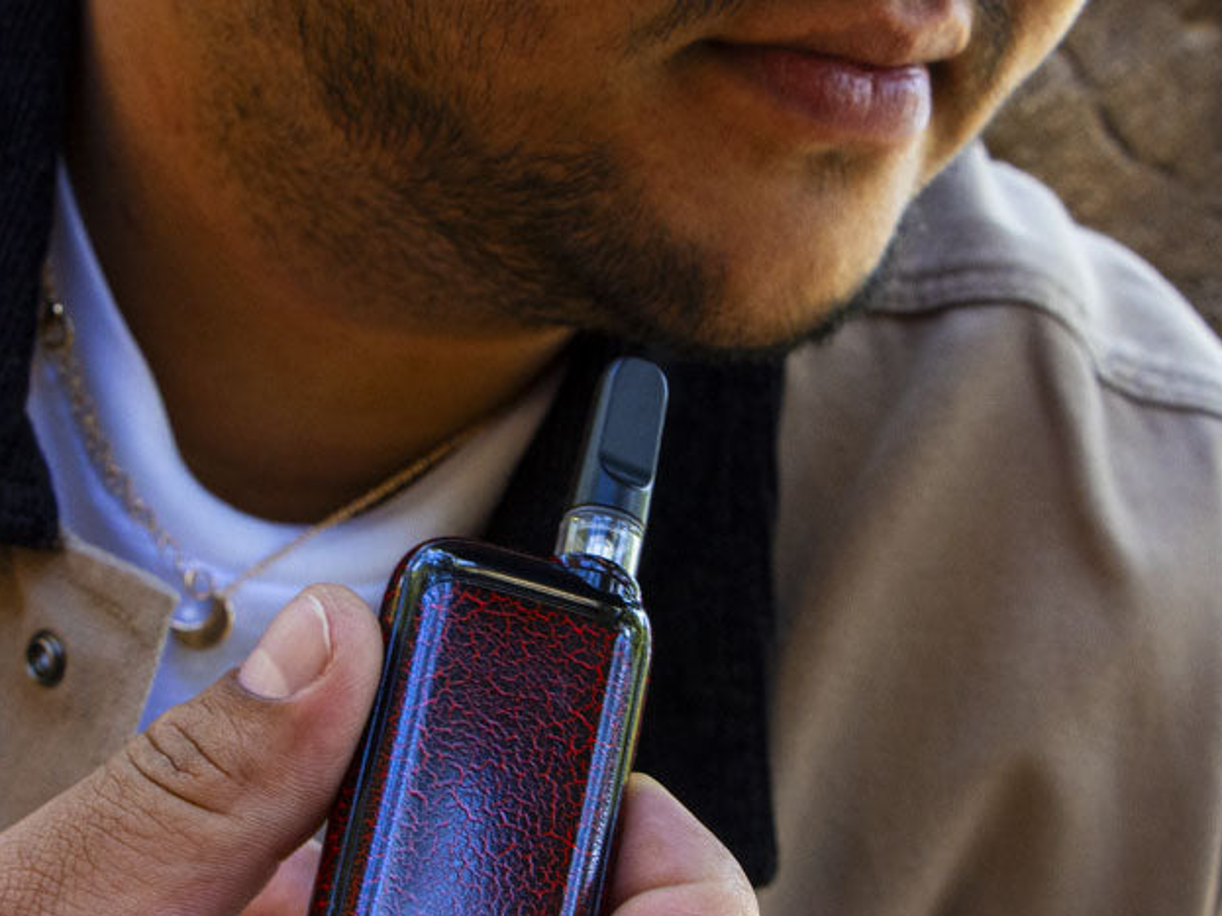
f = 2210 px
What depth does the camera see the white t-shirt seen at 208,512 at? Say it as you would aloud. four hundred twenty-nine millimetres
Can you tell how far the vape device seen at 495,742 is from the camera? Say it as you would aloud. two hundred ninety-six millimetres
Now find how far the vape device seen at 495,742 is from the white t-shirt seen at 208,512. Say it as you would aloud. one hundred forty-six millimetres
